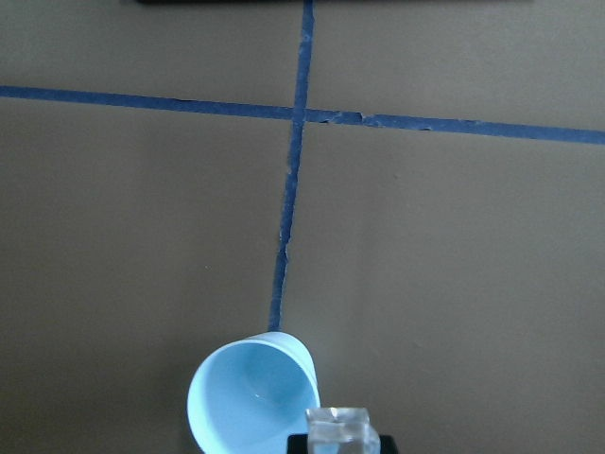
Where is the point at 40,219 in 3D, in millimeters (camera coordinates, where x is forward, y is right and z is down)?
(359, -217, -5)

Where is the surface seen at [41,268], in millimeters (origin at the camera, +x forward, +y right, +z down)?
(356, -214, 35)

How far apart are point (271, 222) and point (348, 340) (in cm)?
10.6

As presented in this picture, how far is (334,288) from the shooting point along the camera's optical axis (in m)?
0.329

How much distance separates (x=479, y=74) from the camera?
0.326 meters

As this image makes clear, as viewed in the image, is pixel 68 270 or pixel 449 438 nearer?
pixel 449 438

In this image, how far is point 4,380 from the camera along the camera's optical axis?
354 millimetres

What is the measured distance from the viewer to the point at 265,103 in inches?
13.51

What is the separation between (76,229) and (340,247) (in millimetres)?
215

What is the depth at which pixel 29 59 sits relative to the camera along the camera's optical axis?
368mm

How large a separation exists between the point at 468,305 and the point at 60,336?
1.047 ft

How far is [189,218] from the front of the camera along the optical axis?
1.132 ft

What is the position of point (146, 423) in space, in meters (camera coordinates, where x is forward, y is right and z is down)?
(0.339, -0.122, 0.154)

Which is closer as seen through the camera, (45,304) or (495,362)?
(495,362)

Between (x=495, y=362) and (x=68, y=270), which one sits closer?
(x=495, y=362)

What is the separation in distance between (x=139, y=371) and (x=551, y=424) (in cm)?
30.7

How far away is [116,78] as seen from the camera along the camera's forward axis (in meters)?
0.358

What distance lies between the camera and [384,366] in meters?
0.322

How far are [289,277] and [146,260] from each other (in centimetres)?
11.6

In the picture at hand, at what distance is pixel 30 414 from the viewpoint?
0.350 meters

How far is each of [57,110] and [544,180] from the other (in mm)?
388
